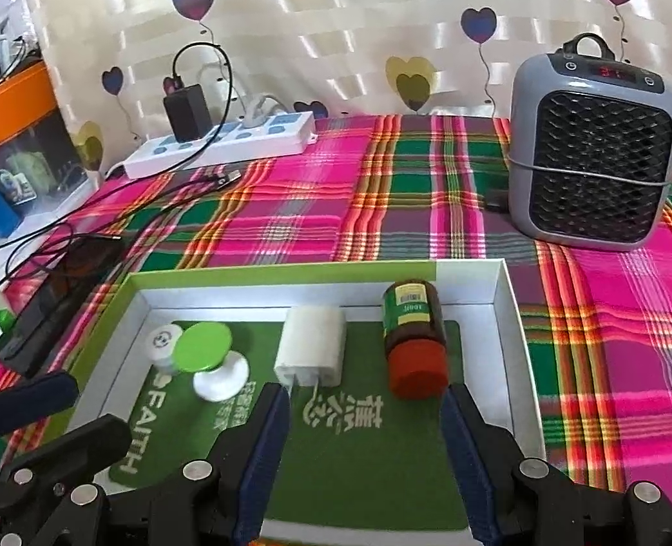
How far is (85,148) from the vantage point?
465 millimetres

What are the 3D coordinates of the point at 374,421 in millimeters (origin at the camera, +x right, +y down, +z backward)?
(18, 71, -179)

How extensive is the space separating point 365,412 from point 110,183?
1.632ft

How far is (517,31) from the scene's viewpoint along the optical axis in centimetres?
35.9

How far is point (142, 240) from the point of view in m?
0.347

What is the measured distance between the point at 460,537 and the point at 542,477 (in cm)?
9.2

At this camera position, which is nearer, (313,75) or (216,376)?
(216,376)

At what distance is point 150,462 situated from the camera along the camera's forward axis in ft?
0.578

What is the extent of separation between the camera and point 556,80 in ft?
0.595

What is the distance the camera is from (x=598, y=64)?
0.173 metres

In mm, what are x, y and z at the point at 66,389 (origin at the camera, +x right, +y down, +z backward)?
(-123, 50, -142)

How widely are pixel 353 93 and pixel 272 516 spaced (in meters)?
0.466

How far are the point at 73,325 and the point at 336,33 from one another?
0.415m

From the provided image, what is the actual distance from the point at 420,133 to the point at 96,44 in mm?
473

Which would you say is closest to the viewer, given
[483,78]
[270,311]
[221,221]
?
[270,311]

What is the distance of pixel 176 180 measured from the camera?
17.17 inches

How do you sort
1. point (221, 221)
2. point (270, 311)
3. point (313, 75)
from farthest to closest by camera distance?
point (313, 75), point (221, 221), point (270, 311)

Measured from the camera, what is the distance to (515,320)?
0.173 metres

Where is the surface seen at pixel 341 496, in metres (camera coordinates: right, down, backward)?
(0.001, 0.097, -0.154)

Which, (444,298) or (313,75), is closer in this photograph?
(444,298)

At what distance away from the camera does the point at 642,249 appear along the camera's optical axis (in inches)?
9.28

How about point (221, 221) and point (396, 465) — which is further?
point (221, 221)

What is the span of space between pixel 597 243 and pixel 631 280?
36 mm
